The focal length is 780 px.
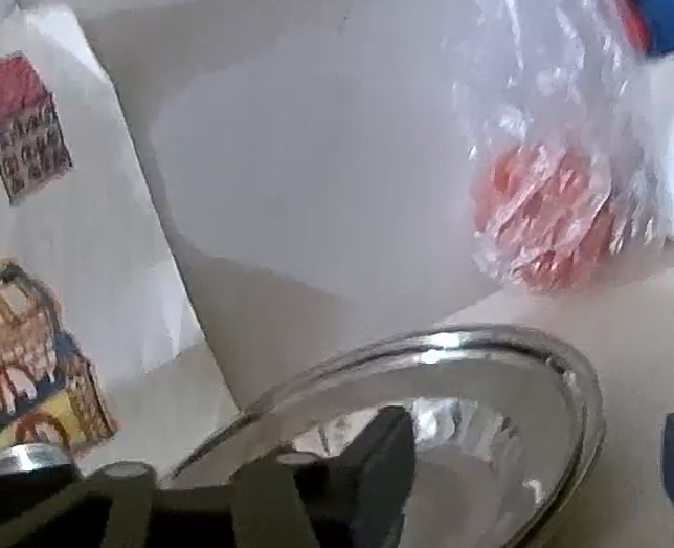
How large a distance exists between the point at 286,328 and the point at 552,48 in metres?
0.189

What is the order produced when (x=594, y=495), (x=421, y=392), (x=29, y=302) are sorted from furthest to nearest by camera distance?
(x=29, y=302) → (x=421, y=392) → (x=594, y=495)

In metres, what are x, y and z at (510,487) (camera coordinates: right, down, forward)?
(0.050, 0.064, 0.222)

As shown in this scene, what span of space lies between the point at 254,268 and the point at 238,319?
0.086 ft

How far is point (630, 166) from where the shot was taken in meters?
0.316

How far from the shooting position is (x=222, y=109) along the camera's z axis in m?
0.364

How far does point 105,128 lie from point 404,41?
154mm

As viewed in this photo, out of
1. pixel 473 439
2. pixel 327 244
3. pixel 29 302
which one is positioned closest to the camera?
pixel 473 439

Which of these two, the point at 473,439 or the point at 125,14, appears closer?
the point at 473,439

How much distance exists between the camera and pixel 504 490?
224 millimetres

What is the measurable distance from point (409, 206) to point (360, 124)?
0.050m

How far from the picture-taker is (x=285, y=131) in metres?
0.373

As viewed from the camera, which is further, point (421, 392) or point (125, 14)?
point (125, 14)

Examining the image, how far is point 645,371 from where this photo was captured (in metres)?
0.275

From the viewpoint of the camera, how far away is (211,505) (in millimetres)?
92

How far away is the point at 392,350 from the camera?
1.041ft

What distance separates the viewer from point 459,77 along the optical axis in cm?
38.5

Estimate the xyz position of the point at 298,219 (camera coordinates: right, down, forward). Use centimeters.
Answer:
(-1.9, -2.6, 38.4)

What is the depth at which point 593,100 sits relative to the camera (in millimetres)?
301

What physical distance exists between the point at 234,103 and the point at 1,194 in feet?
0.399

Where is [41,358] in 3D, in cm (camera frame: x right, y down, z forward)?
(-14.7, 4.1, 36.1)

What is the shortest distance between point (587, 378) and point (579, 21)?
0.466ft

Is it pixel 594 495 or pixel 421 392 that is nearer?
pixel 594 495
